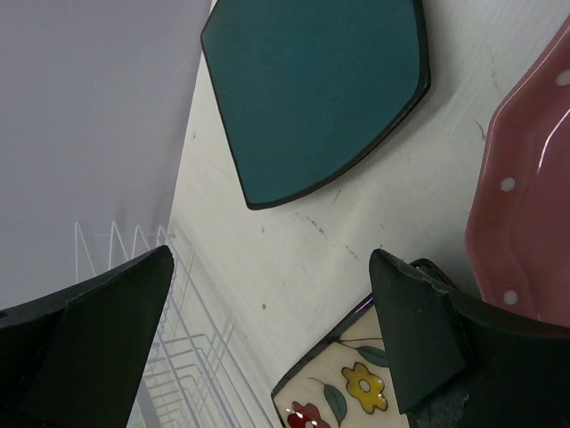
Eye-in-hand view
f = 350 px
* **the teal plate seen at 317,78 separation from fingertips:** 129mm
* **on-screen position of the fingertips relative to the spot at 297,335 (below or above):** above
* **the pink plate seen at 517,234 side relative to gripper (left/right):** right
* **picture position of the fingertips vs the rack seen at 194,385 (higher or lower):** higher
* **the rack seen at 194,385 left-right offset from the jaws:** left 124mm
